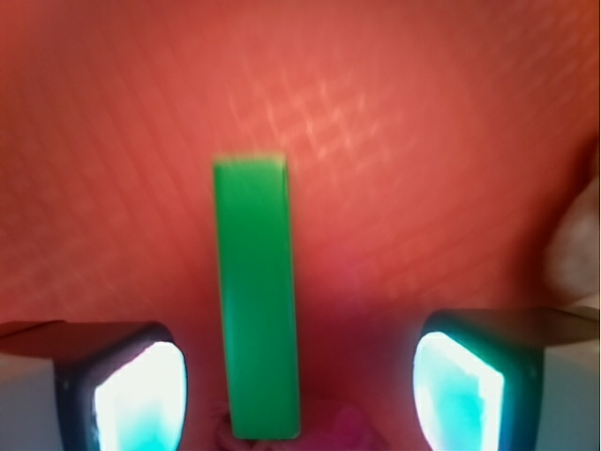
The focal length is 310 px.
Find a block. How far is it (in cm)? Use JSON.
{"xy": [255, 301], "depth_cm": 7.8}
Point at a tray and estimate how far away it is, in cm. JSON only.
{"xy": [423, 142], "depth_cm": 9.4}
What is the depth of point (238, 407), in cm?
8.0
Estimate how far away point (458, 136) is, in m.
0.094
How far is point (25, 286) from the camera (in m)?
0.096
